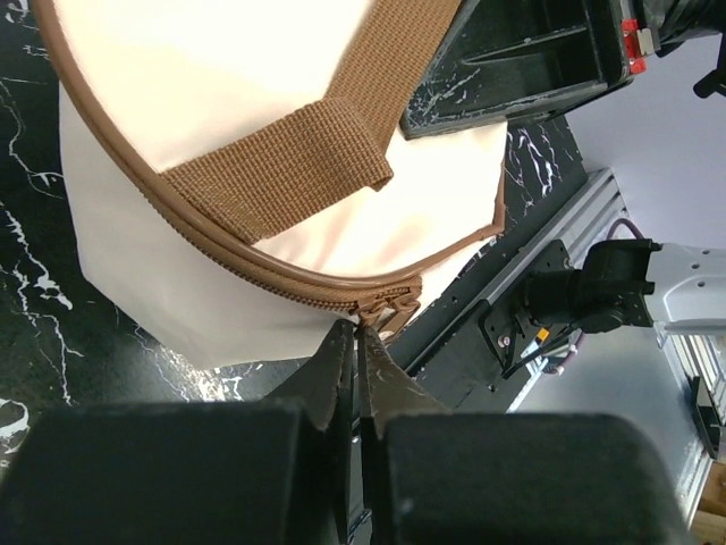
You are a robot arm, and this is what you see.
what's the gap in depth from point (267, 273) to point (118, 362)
~183mm
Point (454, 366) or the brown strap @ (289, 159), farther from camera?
point (454, 366)
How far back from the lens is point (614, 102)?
~635mm
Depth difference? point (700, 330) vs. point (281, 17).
~273mm
